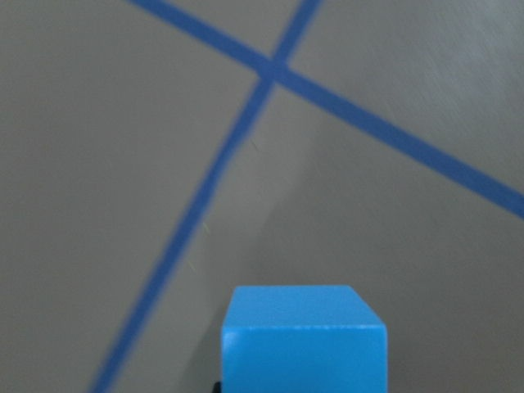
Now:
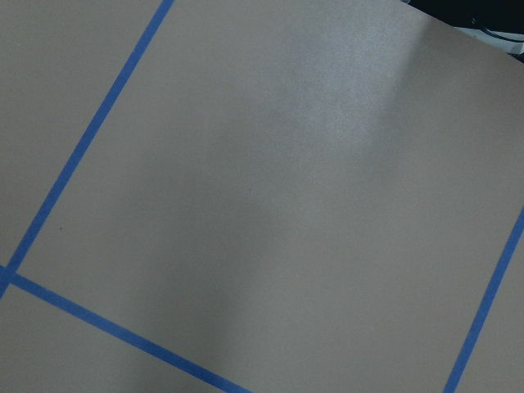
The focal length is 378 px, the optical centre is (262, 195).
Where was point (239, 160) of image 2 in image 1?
out of view
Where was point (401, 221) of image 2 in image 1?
out of view
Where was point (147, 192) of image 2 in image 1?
out of view
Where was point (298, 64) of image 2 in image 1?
out of view
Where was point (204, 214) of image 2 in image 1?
out of view
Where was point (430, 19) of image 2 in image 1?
out of view
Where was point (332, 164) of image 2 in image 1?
out of view
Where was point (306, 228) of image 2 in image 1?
out of view
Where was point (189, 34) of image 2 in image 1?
out of view
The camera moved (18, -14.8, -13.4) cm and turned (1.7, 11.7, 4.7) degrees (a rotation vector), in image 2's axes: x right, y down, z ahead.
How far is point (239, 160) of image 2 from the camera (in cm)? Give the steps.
Same point in image 1: out of view, so can't triangulate
Depth ≈ 35.3 cm
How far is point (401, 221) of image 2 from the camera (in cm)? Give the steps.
Same point in image 1: out of view, so can't triangulate
Depth ≈ 35.6 cm
